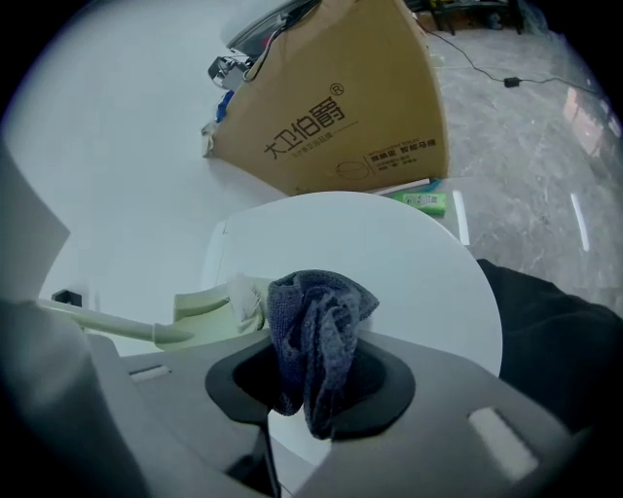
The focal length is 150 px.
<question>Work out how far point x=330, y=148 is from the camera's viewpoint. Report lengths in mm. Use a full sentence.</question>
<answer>Point x=330, y=148 is at a depth of 463 millimeters.</answer>
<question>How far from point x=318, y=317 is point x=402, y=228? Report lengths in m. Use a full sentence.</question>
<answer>The Euclidean distance from point x=402, y=228 to point x=318, y=317 measures 0.091 meters.</answer>
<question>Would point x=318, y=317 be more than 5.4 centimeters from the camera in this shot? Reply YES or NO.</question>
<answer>YES</answer>
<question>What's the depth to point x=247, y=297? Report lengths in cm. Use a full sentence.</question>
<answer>Along the camera's viewing axis, point x=247, y=297 is 10.5 centimeters out.</answer>
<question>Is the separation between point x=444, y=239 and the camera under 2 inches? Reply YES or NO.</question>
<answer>NO</answer>
